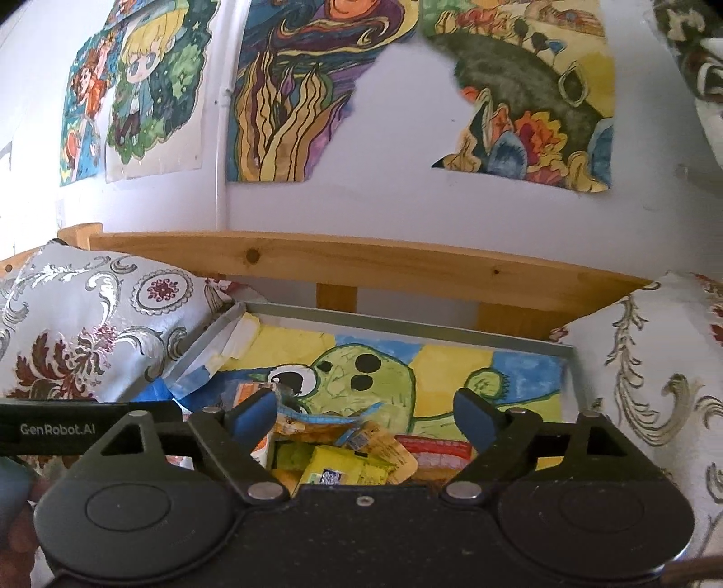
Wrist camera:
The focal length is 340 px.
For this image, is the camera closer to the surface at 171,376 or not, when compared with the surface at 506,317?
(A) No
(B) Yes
(B) Yes
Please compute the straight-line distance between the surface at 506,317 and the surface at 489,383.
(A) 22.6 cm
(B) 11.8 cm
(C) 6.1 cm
(B) 11.8 cm
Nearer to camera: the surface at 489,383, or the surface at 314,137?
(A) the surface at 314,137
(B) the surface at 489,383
(B) the surface at 489,383
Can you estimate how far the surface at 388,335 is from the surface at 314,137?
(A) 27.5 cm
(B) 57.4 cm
(A) 27.5 cm
